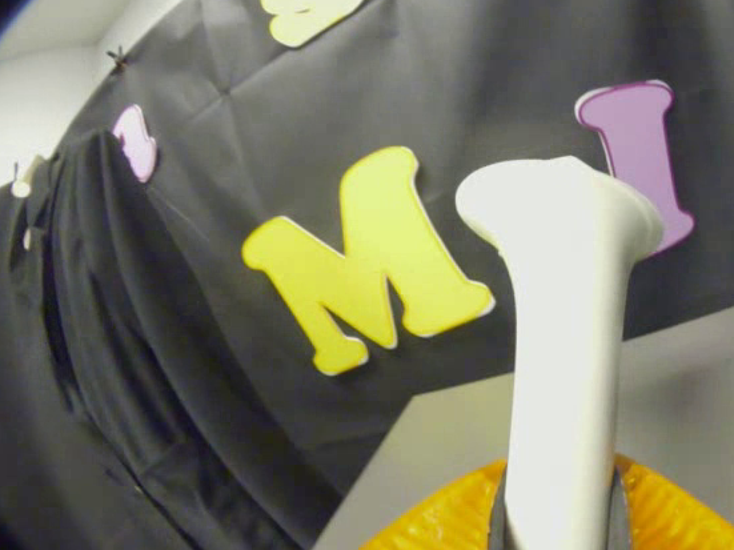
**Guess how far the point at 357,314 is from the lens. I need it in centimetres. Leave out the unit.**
69.0

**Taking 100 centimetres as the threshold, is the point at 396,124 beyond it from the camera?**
no

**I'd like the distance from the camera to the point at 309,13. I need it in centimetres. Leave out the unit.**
61.2

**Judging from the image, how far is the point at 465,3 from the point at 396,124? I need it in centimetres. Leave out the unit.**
23.3

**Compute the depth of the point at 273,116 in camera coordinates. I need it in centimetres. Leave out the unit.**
67.7

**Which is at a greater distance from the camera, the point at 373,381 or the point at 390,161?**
point at 373,381

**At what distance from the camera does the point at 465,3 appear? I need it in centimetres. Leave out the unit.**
49.7

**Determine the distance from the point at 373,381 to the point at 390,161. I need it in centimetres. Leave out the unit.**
40.2

